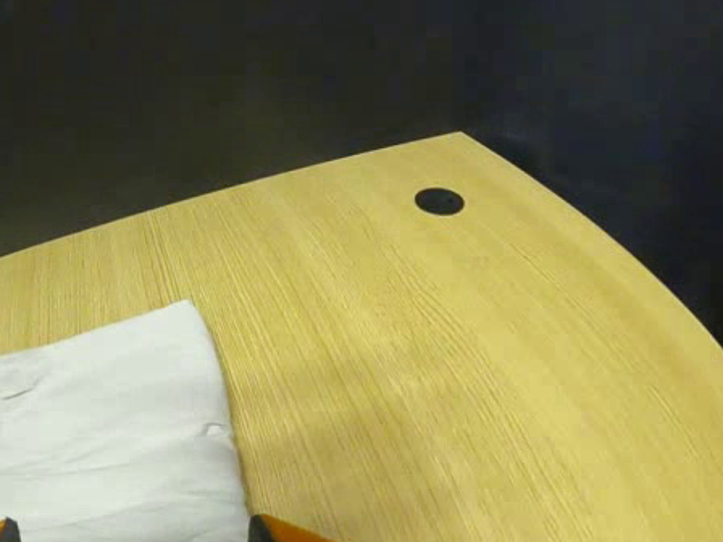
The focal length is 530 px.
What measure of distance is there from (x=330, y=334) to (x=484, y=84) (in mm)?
462

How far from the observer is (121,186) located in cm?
52.2

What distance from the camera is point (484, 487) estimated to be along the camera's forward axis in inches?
12.52

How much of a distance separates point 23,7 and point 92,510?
1.481 ft

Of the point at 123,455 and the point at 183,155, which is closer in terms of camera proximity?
the point at 123,455

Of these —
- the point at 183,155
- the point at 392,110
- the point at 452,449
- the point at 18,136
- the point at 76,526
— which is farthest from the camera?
the point at 392,110

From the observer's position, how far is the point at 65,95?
40.1 cm

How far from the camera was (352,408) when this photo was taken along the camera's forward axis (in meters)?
0.366

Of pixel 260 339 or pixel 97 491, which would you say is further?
pixel 260 339

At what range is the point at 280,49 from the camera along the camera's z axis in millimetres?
483

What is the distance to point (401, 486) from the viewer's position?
31.8 centimetres

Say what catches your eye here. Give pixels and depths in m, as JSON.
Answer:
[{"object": "light wooden table", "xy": [454, 392], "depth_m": 0.381}]

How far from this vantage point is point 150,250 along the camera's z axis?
52.7 centimetres

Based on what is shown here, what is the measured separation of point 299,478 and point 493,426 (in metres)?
0.146

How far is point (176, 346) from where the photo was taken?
0.364 m

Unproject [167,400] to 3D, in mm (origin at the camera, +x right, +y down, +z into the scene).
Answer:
(-128, 101, 323)

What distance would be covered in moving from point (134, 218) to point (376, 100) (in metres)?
0.338

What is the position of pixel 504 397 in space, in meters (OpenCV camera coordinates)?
(0.116, 0.101, 0.378)
